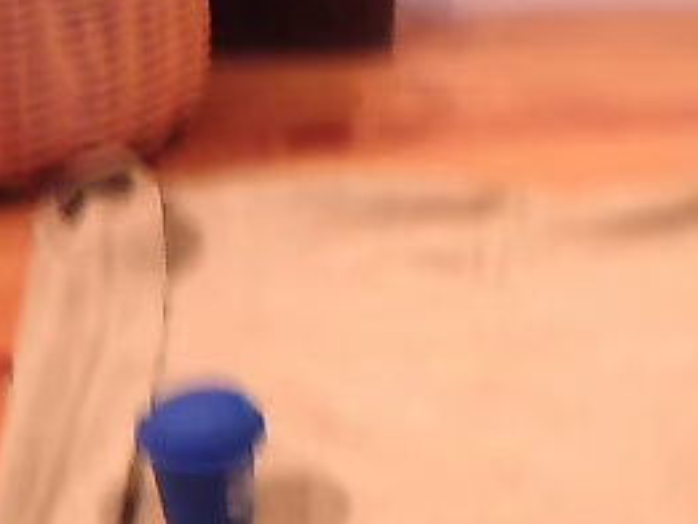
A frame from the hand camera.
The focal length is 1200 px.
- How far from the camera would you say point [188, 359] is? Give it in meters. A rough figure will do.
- 0.43 meters
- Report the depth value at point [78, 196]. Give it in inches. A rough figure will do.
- 20 inches
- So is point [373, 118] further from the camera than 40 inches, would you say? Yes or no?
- no
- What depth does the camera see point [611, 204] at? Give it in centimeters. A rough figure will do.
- 52 centimeters
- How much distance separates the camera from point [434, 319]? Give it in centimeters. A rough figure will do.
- 46 centimeters
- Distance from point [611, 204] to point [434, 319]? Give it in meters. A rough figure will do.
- 0.11 meters
